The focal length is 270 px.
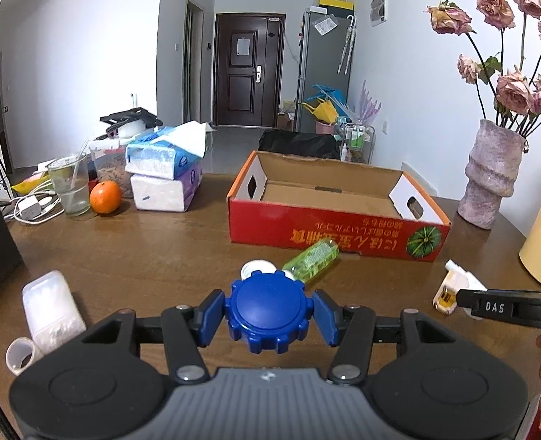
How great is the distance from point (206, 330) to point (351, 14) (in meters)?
3.358

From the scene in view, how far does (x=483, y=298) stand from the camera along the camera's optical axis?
158 millimetres

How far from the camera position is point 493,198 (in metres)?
0.449

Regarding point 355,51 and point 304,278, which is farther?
point 355,51

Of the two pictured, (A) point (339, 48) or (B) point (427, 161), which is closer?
(B) point (427, 161)

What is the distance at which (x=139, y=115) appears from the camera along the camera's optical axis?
0.435m

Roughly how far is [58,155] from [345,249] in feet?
12.190

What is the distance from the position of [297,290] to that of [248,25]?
494.7 centimetres

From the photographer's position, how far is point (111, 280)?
29.9cm

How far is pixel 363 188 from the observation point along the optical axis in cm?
56.2

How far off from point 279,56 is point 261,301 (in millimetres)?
4835

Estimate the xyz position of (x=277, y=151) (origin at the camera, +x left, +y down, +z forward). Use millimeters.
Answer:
(-39, -401, 1532)

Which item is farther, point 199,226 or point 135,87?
point 135,87

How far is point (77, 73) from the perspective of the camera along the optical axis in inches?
81.86

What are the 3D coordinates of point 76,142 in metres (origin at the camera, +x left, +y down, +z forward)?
(2.347, -0.968, 2.507)

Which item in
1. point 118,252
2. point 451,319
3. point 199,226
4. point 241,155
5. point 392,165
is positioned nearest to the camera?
point 451,319

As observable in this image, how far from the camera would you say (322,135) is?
5.068 feet

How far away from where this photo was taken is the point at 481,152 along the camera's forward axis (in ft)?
1.446

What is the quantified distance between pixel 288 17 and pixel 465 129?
4.176m

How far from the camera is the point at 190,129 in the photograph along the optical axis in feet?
1.500

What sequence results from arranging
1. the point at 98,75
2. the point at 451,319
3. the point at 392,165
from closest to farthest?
1. the point at 451,319
2. the point at 392,165
3. the point at 98,75

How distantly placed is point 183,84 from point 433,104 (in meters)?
3.097

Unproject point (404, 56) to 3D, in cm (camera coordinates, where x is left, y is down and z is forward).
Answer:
(-87.0, -108.0, 133.9)
